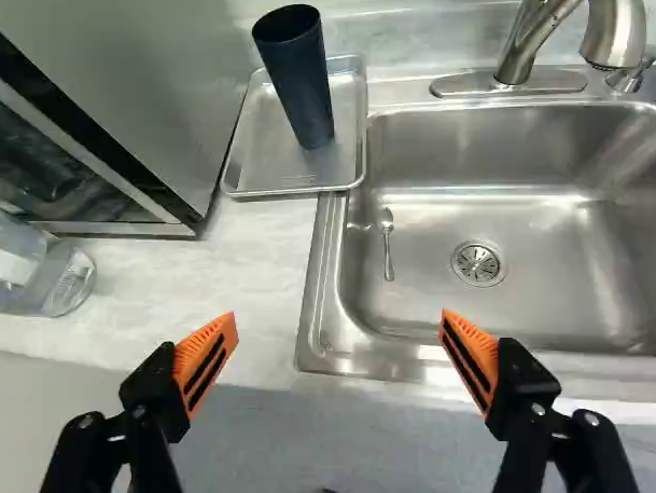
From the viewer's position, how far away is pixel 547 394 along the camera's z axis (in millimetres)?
101

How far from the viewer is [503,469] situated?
79 millimetres

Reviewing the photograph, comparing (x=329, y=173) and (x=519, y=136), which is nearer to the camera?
(x=329, y=173)

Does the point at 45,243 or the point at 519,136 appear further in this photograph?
the point at 519,136

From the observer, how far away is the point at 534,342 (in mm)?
448

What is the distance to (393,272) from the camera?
21.85 inches

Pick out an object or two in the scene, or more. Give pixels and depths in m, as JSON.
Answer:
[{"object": "metal tray", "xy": [349, 150], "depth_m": 0.429}, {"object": "sink", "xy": [332, 354], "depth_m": 0.314}, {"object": "cup", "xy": [296, 85], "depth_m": 0.356}, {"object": "drain", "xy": [479, 262], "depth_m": 0.540}, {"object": "faucet", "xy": [531, 31], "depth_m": 0.350}]

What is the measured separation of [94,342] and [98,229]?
16.8 cm

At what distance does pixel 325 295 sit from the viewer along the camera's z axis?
1.143 ft

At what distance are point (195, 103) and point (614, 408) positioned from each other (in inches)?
24.36

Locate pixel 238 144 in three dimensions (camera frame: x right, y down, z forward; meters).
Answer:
(-0.155, -0.177, 0.458)

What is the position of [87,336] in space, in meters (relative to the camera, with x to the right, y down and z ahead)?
(-0.355, 0.133, 0.377)

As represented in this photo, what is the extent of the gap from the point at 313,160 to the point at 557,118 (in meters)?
0.43

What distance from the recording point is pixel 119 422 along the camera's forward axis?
0.10 m

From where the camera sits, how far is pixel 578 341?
0.44m

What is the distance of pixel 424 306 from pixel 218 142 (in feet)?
1.56

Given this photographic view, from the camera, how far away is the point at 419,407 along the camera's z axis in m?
0.28

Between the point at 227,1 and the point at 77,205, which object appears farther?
the point at 227,1
